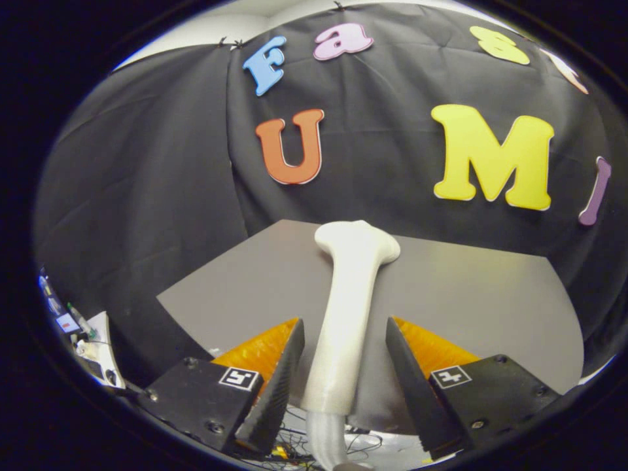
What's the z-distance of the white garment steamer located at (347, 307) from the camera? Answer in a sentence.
Seen from the camera, the white garment steamer located at (347, 307) lies at a depth of 6.1 inches.
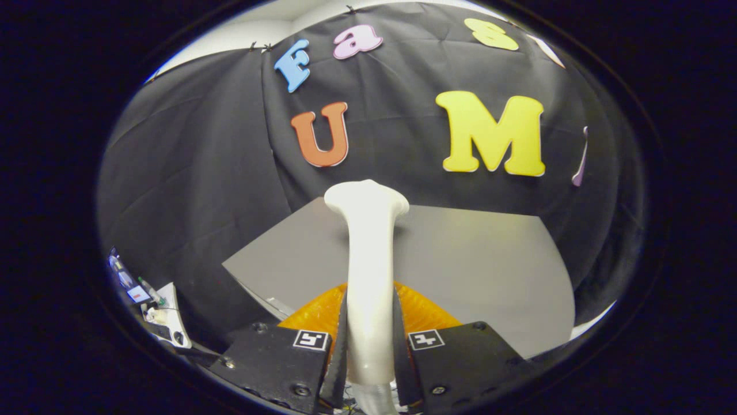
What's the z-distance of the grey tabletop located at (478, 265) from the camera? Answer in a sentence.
Seen from the camera, the grey tabletop located at (478, 265) lies at a depth of 8.1 inches.
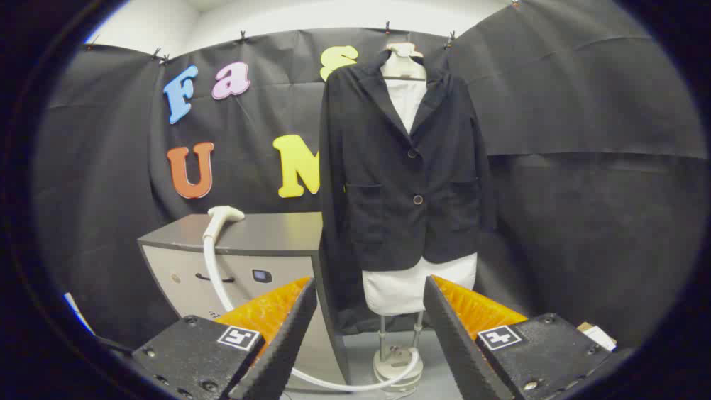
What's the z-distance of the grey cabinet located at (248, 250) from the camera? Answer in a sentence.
Seen from the camera, the grey cabinet located at (248, 250) lies at a depth of 16.9 inches.
